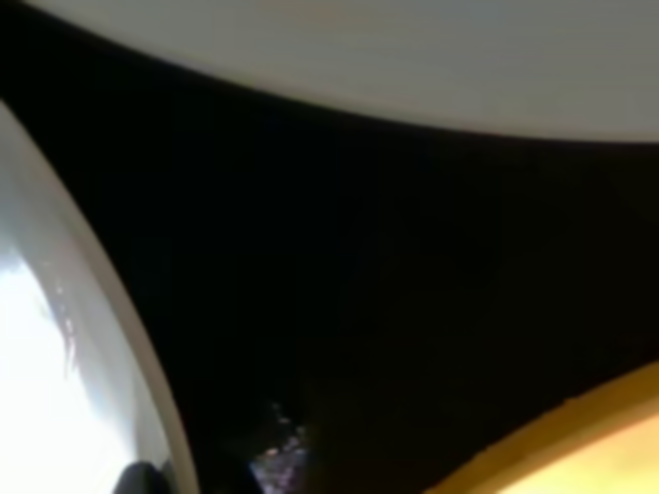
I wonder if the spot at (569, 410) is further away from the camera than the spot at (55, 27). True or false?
True.
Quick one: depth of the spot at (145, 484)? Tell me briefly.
That's 3.3 inches.
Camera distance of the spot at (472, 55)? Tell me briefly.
It's 3.2 inches away.
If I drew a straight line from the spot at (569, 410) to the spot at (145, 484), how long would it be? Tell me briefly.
About 1.8 inches apart.
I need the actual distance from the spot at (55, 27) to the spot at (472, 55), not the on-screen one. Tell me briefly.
I get 1.5 inches.
